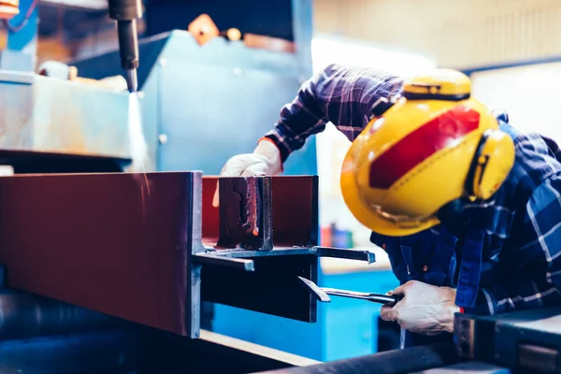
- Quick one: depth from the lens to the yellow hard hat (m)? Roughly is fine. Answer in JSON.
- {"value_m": 1.5}
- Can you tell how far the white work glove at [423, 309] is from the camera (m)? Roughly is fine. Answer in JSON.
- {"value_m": 1.8}
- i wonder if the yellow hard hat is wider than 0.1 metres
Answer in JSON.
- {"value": true}
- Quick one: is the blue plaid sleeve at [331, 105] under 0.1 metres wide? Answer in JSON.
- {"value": false}
